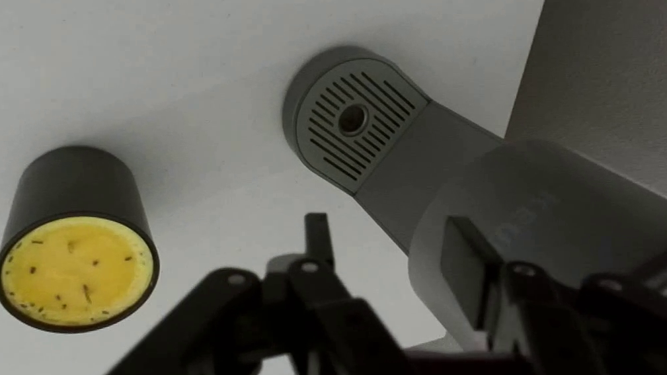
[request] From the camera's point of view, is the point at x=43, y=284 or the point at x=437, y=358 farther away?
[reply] The point at x=43, y=284.
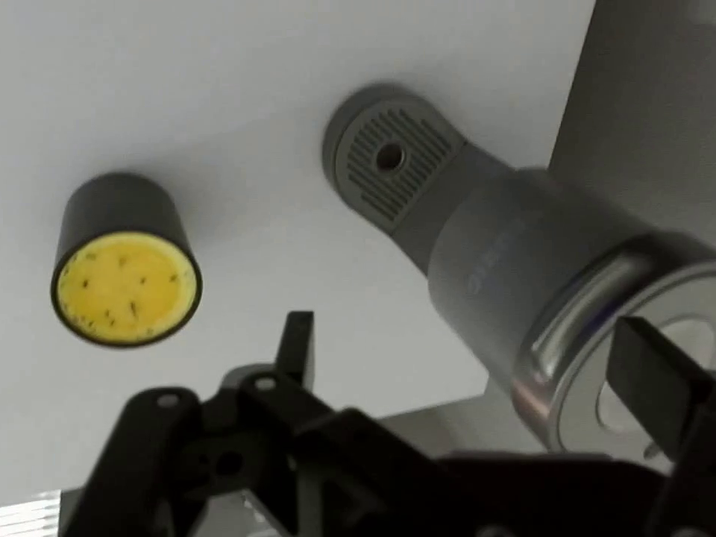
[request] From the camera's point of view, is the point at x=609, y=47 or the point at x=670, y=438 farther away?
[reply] The point at x=609, y=47.
